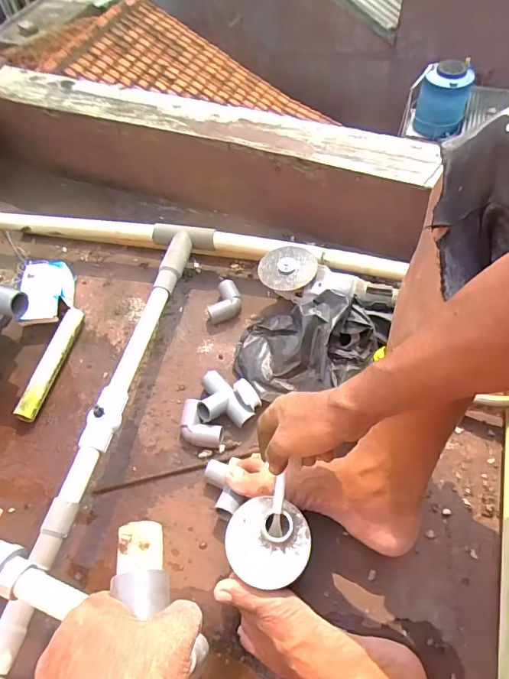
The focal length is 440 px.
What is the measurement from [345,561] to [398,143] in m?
0.66

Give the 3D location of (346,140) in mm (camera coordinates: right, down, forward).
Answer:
(161, -347, 770)

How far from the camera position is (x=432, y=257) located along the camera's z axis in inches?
17.04

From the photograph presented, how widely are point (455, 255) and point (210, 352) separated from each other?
45.3cm

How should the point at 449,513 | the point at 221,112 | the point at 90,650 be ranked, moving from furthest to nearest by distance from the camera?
the point at 221,112
the point at 449,513
the point at 90,650

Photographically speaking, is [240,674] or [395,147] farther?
[395,147]

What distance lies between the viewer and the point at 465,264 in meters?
0.41

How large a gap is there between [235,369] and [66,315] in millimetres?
315

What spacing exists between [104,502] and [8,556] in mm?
209

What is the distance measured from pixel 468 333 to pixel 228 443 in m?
0.44

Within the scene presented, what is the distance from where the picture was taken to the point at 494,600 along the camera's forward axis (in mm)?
553

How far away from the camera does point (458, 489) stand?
0.62m

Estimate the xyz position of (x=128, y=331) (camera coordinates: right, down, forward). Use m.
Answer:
(-0.230, -0.015, 0.802)

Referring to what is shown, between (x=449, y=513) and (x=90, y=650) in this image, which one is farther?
(x=449, y=513)

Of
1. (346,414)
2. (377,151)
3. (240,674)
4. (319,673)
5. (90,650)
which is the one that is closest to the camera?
(90,650)

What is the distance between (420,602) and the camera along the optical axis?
562 mm

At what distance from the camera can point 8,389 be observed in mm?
750

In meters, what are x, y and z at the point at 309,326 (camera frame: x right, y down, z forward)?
(0.082, -0.019, 0.661)

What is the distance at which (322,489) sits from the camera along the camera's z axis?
1.823 ft

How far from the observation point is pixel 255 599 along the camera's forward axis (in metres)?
0.50

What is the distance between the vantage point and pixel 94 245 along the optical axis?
910 mm

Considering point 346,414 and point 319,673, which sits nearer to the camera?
point 346,414

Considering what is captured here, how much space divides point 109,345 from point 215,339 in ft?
0.63
